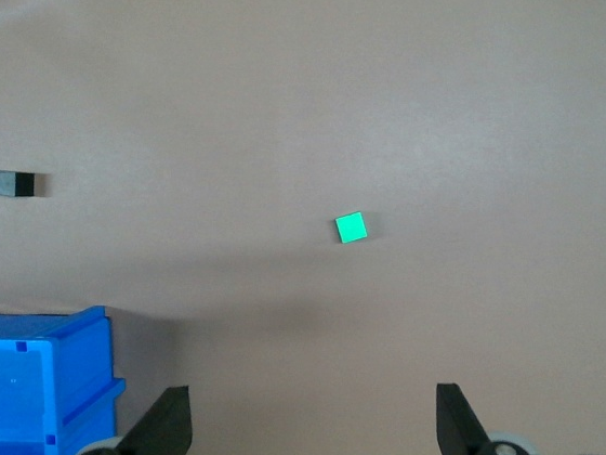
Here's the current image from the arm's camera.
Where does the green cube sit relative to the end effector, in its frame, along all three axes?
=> 2.6 cm to the right, 3.3 cm up and 41.7 cm forward
